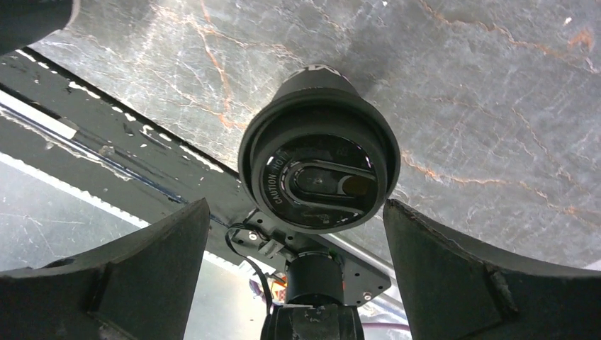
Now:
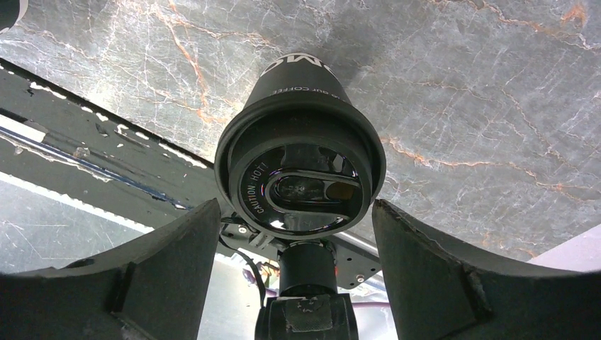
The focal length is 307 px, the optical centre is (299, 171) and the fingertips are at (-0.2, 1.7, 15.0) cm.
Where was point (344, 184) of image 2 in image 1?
[361, 178]
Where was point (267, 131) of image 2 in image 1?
[291, 122]
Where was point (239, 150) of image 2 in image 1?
[263, 139]
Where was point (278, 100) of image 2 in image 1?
[303, 94]
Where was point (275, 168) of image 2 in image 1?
[296, 158]
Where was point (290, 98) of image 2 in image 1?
[314, 92]
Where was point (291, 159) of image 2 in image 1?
[312, 149]
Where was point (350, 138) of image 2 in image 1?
[368, 132]
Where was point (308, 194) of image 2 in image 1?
[325, 187]
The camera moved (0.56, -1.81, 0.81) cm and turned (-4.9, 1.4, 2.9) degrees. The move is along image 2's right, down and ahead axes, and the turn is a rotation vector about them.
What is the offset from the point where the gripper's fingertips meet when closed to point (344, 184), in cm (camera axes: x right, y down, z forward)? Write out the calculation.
In image 1: (361, 178)
Lens distortion: small
Without the rotation = (361, 178) rotated by (4.9, -1.4, -2.9) degrees = (353, 149)
Parallax in y = 149 − 184 = -35 px
Pixels from centre = 149 − 171 = -22 px
Depth = (focal length × move down − pixels from centre × move ahead) ÷ parallax = (307 × (-1.81) − (-22) × 0.81) ÷ (-35) = (-555.67 − (-17.82)) ÷ (-35) = -537.85 ÷ (-35) = 15.4 cm
Right of the camera = (x − centre x) × depth ÷ focal length = (344 − 299) × 15.4 ÷ 307 = 2.3 cm
Down from the camera = (y − centre y) × depth ÷ focal length = (184 − 171) × 15.4 ÷ 307 = 0.7 cm
From the fingertips = (right, down, depth) − fingertips = (2.3, 0.7, 15.4) − (-0.2, 1.7, 15.0) = (2.5, -1.0, 0.4) cm
Between the fingers? maybe
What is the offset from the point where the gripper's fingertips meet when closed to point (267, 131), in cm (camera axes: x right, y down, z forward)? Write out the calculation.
In image 1: (291, 122)
Lens distortion: small
Without the rotation = (291, 122) rotated by (4.9, -1.4, -2.9) degrees = (280, 95)
Parallax in y = 95 − 131 = -36 px
Pixels from centre = 95 − 171 = -76 px
Depth = (focal length × move down − pixels from centre × move ahead) ÷ parallax = (307 × (-1.81) − (-76) × 0.81) ÷ (-36) = (-555.67 − (-61.56)) ÷ (-36) = -494.11 ÷ (-36) = 13.7 cm
Right of the camera = (x − centre x) × depth ÷ focal length = (267 − 299) × 13.7 ÷ 307 = -1.4 cm
Down from the camera = (y − centre y) × depth ÷ focal length = (131 − 171) × 13.7 ÷ 307 = -1.8 cm
From the fingertips = (right, down, depth) − fingertips = (-1.4, -1.8, 13.7) − (-0.2, 1.7, 15.0) = (-1.2, -3.5, -1.3) cm
Between the fingers? no
